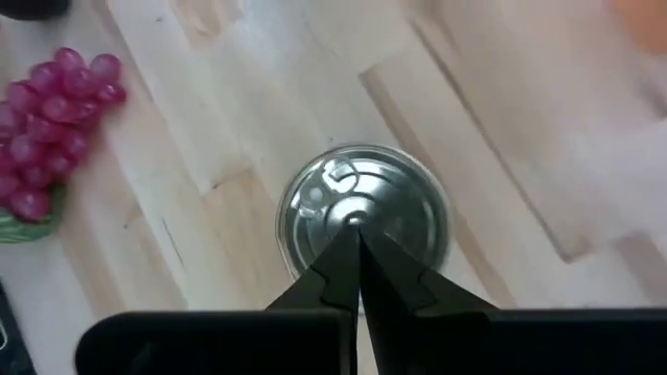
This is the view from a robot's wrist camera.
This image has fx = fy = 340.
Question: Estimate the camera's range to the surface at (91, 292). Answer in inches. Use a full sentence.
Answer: The camera sees the surface at (91, 292) at a depth of 9.8 in.

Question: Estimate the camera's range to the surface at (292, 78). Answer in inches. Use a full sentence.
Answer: The camera sees the surface at (292, 78) at a depth of 8.7 in.

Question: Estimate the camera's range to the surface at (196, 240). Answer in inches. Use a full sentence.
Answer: The camera sees the surface at (196, 240) at a depth of 9.2 in.

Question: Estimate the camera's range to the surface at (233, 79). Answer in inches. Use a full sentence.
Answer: The camera sees the surface at (233, 79) at a depth of 9.1 in.

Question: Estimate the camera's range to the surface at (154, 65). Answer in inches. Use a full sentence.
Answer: The camera sees the surface at (154, 65) at a depth of 9.7 in.

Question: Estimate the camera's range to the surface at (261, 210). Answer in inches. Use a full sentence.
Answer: The camera sees the surface at (261, 210) at a depth of 8.8 in.

